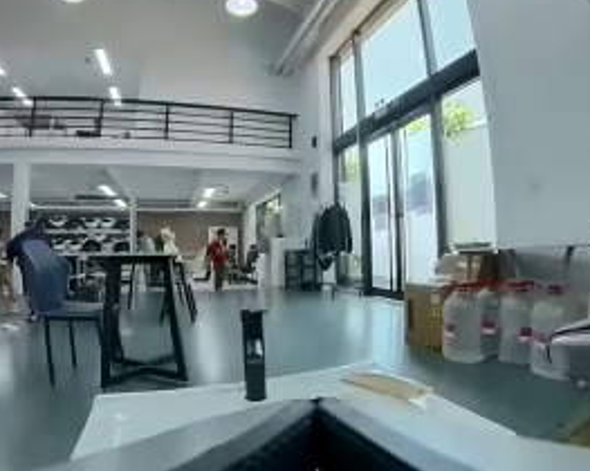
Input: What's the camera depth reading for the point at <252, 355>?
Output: 60 cm.
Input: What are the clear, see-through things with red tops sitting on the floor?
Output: They are large plastic bottles.
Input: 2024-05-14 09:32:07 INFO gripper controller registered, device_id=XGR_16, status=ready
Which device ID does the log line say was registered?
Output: XGR_16
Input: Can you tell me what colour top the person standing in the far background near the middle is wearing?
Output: Red
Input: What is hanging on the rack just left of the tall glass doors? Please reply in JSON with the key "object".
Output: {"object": "dark jackets"}
